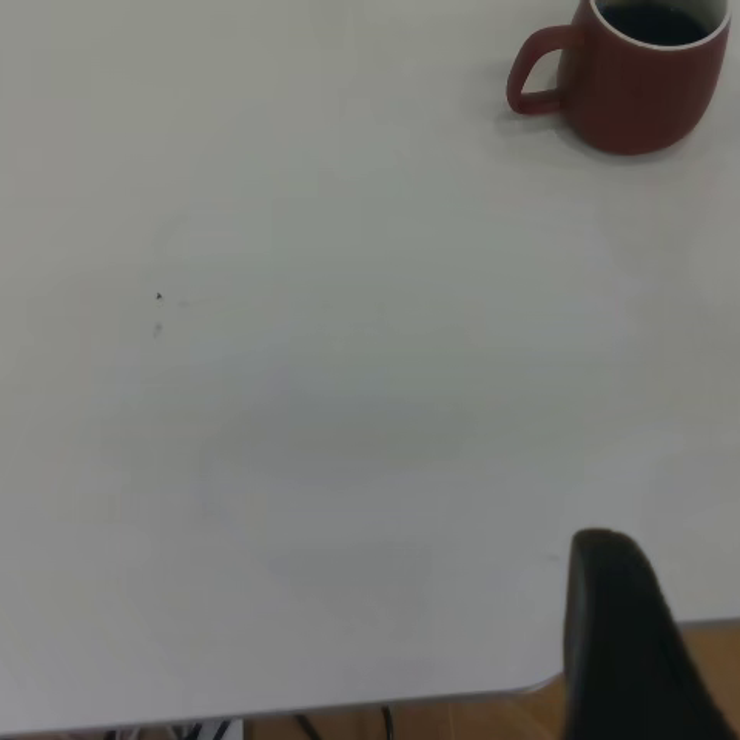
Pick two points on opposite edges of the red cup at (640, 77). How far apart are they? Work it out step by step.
True span ≈ 11.7 cm
Edges: (509, 77), (717, 77)
Apparent span = 717 − 509 = 208 px
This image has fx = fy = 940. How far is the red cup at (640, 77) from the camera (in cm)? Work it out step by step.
Distance from the camera = focal length × true span / apparent span = 940 × 11.7 / 208 = 52.9 cm
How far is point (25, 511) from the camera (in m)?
0.49
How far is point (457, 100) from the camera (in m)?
0.60
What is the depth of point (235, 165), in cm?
58.2
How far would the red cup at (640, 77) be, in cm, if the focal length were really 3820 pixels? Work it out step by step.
Distance from the camera = focal length × true span / apparent span = 3820 × 11.7 / 208 = 214.9 cm
